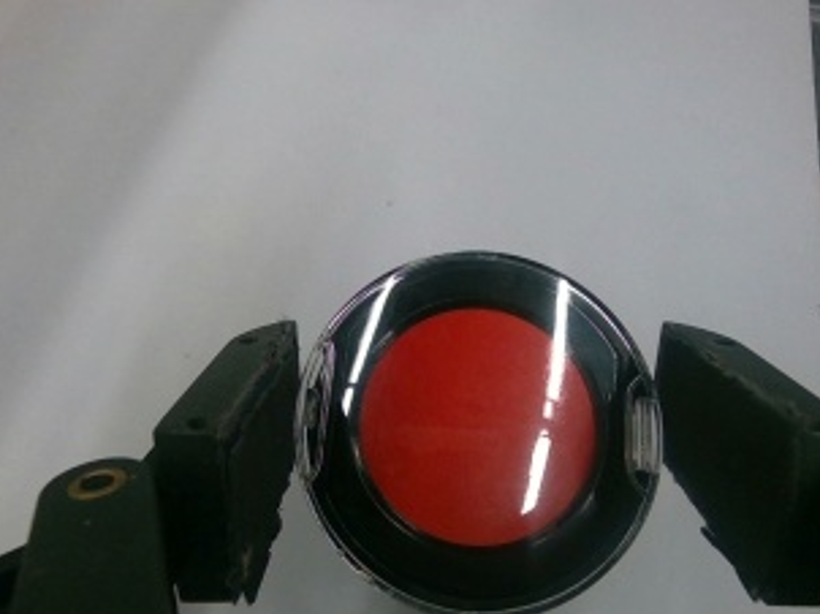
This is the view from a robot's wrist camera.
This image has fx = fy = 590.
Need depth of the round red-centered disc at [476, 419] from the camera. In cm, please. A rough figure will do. Around 8 centimeters.
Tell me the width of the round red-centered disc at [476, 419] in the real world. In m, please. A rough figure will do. Around 0.03 meters.
